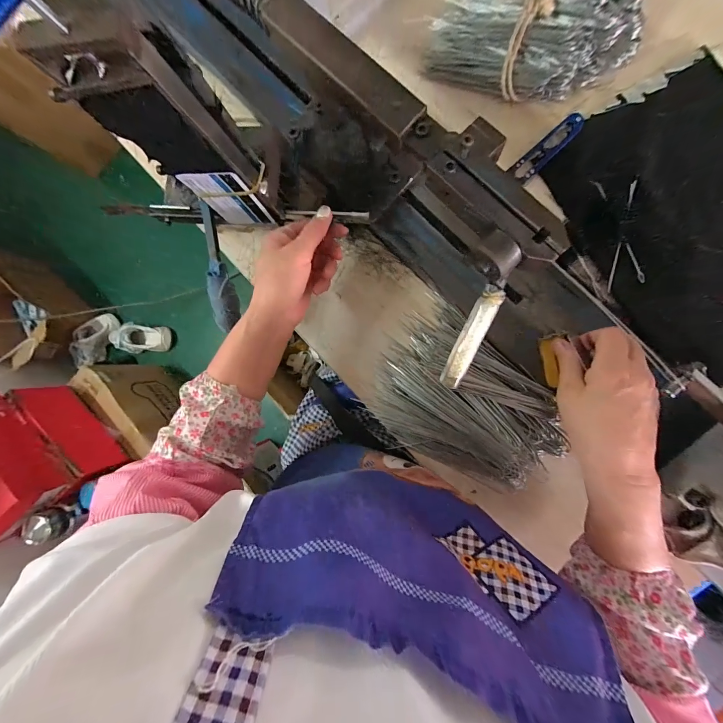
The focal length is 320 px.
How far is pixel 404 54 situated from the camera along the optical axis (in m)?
0.39

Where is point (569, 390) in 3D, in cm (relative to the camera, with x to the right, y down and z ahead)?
(19.1, 2.7, 29.2)

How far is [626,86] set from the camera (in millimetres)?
354

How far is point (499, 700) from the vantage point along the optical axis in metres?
0.15

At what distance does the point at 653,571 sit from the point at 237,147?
47.2 cm

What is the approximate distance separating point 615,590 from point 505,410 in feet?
0.53

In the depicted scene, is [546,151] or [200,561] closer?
[200,561]

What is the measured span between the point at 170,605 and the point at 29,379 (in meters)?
1.42

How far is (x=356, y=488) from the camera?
248 millimetres

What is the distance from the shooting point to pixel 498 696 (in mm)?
148

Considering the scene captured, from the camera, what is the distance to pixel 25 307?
1.15m

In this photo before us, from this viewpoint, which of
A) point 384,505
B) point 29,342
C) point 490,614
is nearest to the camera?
point 490,614

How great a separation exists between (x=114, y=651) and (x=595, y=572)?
0.33 m

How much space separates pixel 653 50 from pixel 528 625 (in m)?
0.57

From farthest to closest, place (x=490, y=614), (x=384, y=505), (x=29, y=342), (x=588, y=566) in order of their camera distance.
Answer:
(x=29, y=342)
(x=588, y=566)
(x=384, y=505)
(x=490, y=614)

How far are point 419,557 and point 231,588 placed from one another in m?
0.12

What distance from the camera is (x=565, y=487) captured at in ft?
1.12

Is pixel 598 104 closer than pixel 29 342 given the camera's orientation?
Yes

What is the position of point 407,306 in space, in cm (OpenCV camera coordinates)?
(5.8, -6.8, 39.9)

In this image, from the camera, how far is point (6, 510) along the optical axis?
0.69 meters

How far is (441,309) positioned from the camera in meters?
0.39

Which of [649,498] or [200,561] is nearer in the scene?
[200,561]

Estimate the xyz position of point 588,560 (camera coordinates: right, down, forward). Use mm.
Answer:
(196, 171, 275)
